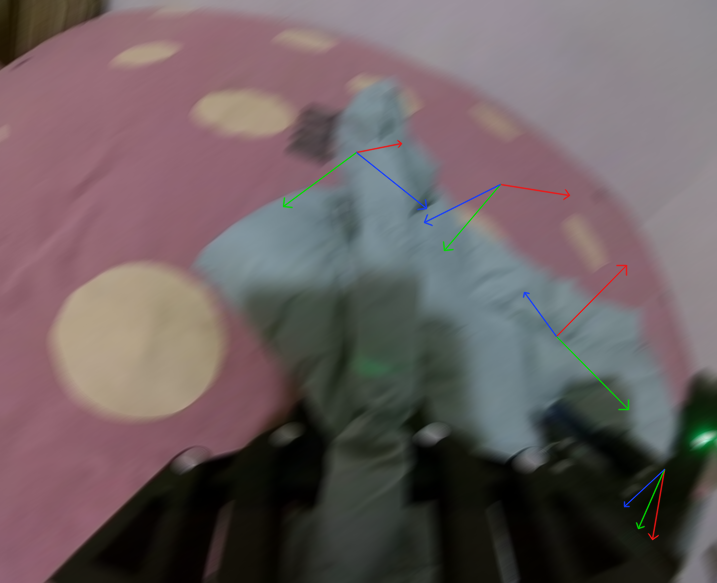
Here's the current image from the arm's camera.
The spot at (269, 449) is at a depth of 7.0 centimetres.
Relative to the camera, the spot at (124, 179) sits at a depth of 18.6 centimetres.
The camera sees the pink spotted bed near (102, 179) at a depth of 17.8 centimetres.
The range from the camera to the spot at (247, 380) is 15.8 centimetres.
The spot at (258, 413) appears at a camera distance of 15.1 centimetres.
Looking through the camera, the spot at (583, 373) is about 22.2 centimetres away.
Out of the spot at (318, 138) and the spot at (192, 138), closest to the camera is the spot at (192, 138).
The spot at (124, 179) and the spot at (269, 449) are 23.4 centimetres apart.
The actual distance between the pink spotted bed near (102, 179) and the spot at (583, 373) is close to 43.1 centimetres.
